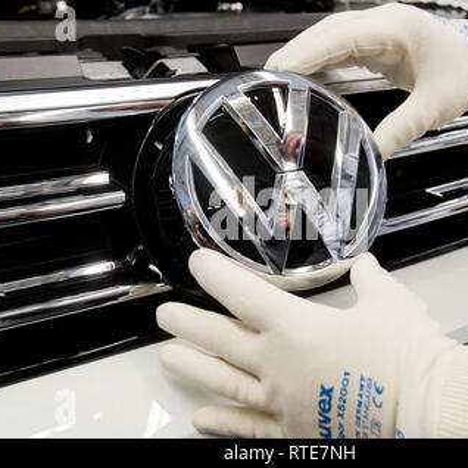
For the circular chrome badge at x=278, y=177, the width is 143 millimeters.
